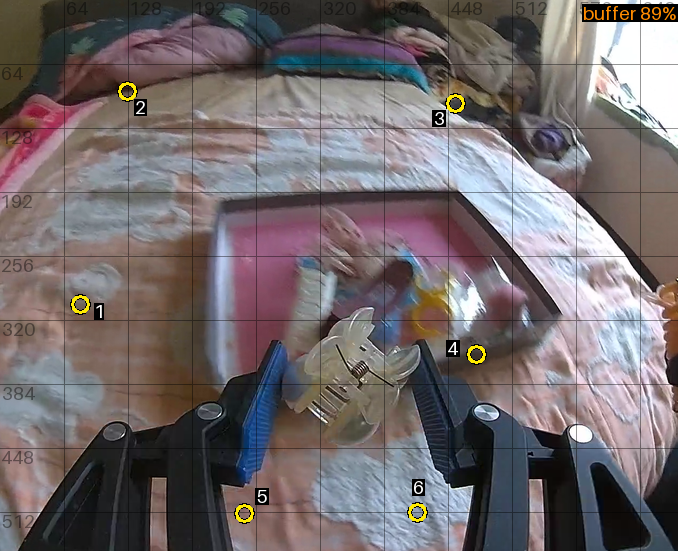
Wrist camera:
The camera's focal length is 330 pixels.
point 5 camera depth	165 millimeters.
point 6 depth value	179 millimeters.
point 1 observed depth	254 millimeters.
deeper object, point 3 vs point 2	Point 3.
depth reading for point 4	242 millimeters.
